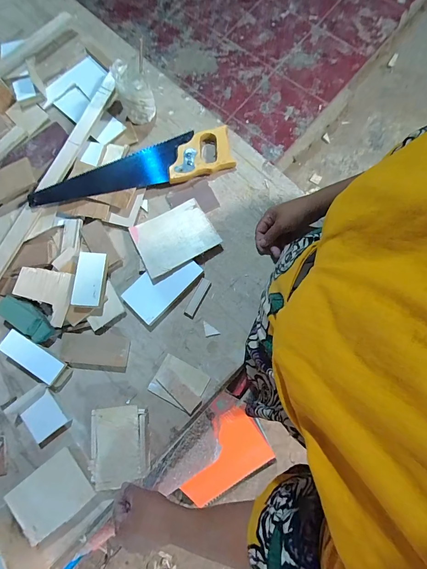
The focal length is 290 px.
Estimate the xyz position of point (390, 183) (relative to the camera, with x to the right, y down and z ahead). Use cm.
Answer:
(14.8, -8.5, 24.7)

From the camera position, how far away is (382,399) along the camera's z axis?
0.593ft

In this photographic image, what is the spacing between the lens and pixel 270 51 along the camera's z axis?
1.306 m

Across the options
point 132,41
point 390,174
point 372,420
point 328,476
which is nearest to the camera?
point 372,420

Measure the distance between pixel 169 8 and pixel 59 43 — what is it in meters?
0.975

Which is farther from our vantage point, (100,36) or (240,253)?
(100,36)

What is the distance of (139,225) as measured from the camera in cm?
57.6

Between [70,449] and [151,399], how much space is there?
0.148 m

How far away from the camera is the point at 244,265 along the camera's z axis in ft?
1.874

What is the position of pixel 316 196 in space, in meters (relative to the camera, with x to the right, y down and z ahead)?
(0.172, -0.148, 0.495)

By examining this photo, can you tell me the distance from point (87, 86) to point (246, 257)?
51.6cm

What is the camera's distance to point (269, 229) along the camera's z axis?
53.6cm

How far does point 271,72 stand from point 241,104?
196mm

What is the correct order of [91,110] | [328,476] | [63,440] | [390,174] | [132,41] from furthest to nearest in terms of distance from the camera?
1. [132,41]
2. [91,110]
3. [63,440]
4. [390,174]
5. [328,476]

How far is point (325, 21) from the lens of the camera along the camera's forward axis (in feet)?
4.393

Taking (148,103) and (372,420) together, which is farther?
(148,103)

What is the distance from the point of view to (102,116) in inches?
24.60

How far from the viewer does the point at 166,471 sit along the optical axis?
22.72 inches

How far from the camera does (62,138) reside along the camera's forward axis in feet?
1.975

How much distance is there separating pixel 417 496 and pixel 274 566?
0.788 feet

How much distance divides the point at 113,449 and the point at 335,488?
38.9 cm

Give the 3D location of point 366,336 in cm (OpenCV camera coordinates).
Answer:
(10.5, 3.6, 20.2)

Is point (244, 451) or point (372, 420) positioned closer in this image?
point (372, 420)
